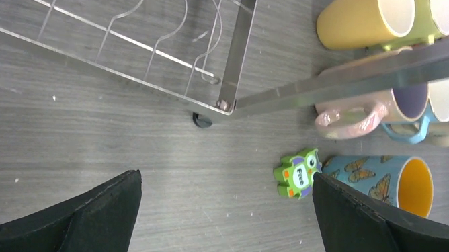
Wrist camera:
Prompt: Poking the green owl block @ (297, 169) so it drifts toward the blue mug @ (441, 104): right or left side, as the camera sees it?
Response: Left

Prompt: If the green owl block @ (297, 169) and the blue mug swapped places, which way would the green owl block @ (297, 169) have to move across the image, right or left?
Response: Right

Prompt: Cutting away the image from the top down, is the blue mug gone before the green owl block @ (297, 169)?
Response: Yes

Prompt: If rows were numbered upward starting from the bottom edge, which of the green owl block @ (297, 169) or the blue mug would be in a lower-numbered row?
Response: The green owl block

